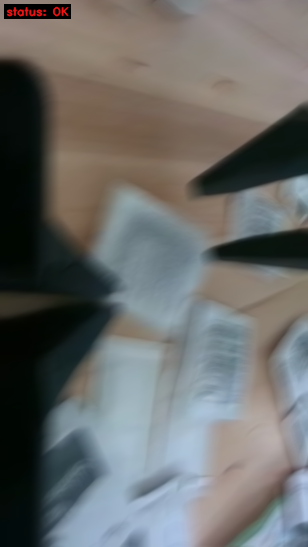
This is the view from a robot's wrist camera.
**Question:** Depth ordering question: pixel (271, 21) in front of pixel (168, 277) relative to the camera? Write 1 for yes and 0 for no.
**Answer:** 0

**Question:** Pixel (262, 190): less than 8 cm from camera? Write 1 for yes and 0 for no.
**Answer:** 0

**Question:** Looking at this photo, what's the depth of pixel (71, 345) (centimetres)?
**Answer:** 6.8 cm

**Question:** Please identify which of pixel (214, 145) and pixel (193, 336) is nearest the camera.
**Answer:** pixel (193, 336)

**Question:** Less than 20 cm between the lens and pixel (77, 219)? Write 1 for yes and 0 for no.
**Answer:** 1

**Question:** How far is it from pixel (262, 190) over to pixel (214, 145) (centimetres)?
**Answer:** 4.8 cm

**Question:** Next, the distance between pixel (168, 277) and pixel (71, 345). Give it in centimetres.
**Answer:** 7.1 cm

